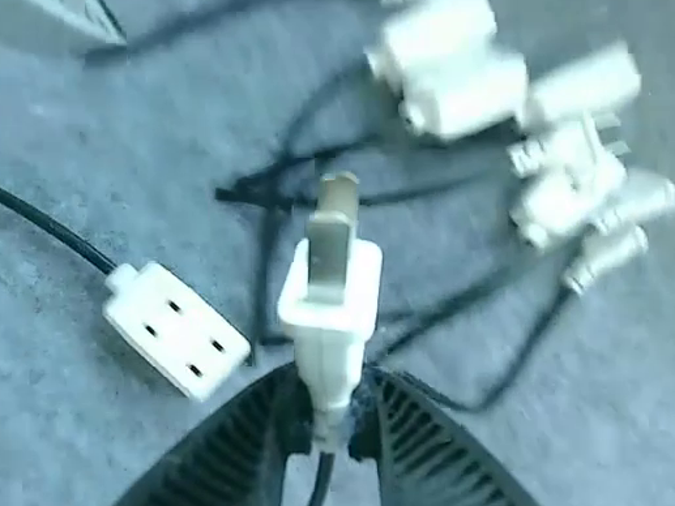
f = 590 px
1. Find the distance between the plug located at 330,297 and the camera. No need to be exact.
Somewhere near 9 centimeters.
2. What's the camera's distance to the outlet socket located at 175,327? No need to be exact.
22 centimeters.
3. How far does pixel 639,215 lie from the point of view of this shot? No need to be exact.
Its depth is about 27 centimeters.
4. What depth does the camera see pixel 362,44 at? No need to be exact.
I'd say 27 centimeters.
5. From where this photo was taken, how far away is pixel 243,13? No need to be exact.
26 centimeters, roughly.
